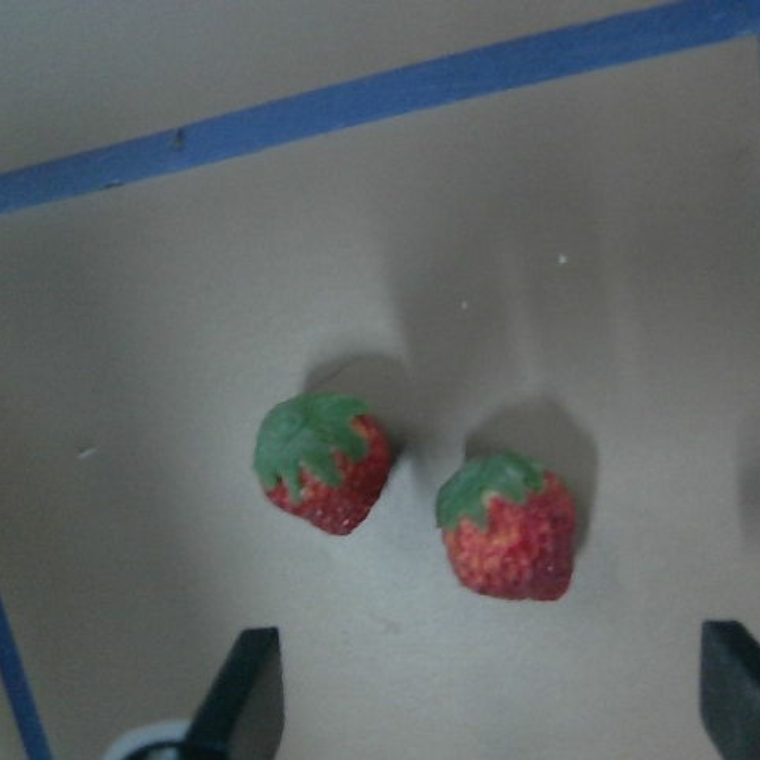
The physical width of the strawberry at (322, 463) comes out to 3 centimeters.
The z-distance from the camera to the strawberry at (322, 463) is 17 centimeters.
